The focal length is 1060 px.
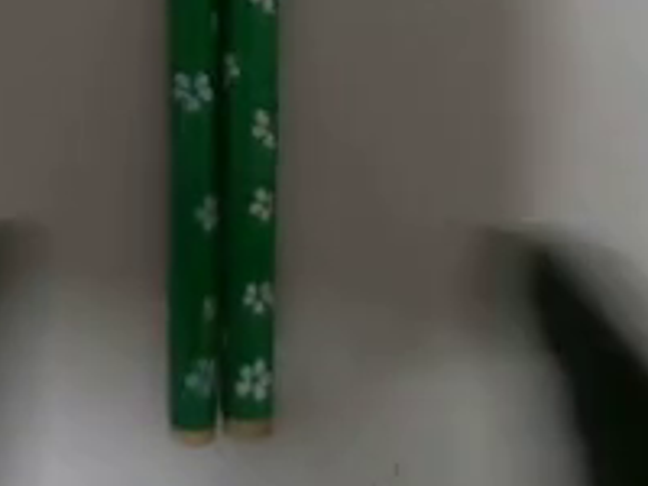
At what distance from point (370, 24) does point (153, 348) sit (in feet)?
0.181

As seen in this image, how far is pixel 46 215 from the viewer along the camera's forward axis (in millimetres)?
148

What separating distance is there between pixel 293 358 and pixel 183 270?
2.2 centimetres

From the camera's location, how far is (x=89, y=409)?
155mm

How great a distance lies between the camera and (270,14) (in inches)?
5.59

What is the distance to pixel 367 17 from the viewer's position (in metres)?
0.145

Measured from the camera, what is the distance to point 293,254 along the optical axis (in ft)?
0.500

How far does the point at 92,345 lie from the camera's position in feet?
0.502

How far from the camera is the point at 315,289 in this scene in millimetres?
154

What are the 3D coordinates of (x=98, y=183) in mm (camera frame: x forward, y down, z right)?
(148, -8, -32)

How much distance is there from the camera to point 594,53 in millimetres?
149

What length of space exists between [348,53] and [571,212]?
39 mm

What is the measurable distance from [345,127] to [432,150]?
13 millimetres

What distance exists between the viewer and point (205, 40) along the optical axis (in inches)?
5.57

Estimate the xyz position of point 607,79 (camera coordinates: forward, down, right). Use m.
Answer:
(0.150, -0.022, 0.038)

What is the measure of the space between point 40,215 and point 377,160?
4.8cm

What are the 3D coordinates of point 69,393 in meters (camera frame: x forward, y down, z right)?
(0.154, 0.022, -0.038)

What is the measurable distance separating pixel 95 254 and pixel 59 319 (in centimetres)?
1.1
